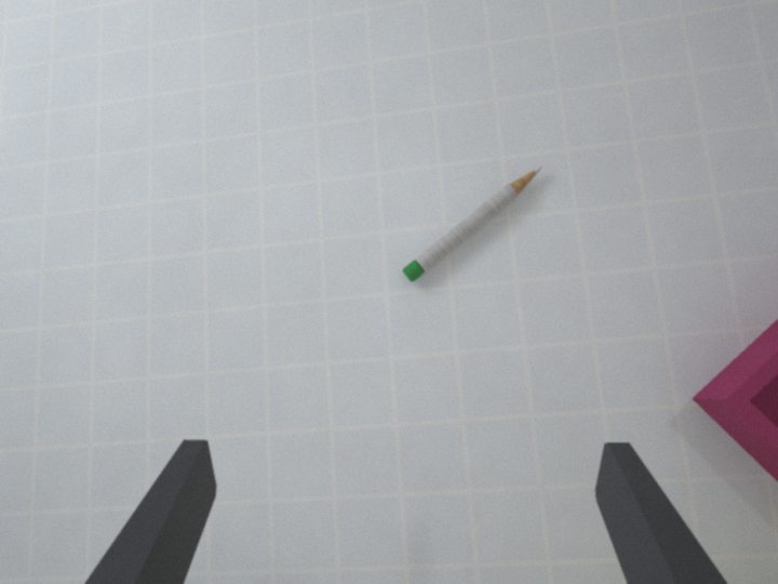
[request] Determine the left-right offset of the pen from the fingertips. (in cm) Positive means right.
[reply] 3.1
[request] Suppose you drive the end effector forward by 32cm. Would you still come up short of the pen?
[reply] No
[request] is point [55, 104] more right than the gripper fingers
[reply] No
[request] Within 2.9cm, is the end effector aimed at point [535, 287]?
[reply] No
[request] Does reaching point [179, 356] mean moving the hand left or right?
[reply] left
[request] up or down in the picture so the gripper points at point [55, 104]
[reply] up
